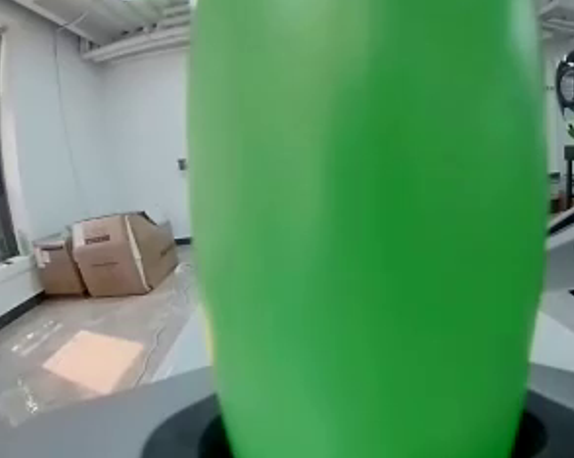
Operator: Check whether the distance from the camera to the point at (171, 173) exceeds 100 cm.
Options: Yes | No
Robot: Yes
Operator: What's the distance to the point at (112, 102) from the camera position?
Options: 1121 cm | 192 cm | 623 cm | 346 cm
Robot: 346 cm
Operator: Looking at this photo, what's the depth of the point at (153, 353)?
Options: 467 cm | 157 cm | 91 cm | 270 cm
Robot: 157 cm
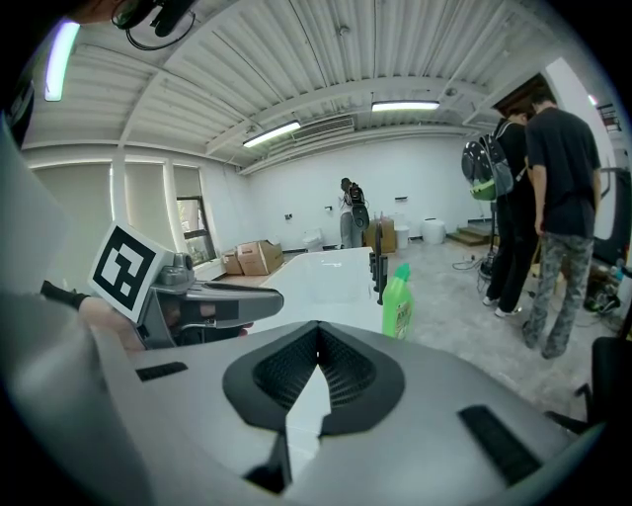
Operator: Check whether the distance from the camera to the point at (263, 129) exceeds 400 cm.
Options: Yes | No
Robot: No
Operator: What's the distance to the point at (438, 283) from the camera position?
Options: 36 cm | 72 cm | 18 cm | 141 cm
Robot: 141 cm
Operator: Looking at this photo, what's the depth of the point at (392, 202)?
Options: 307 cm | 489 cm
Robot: 307 cm
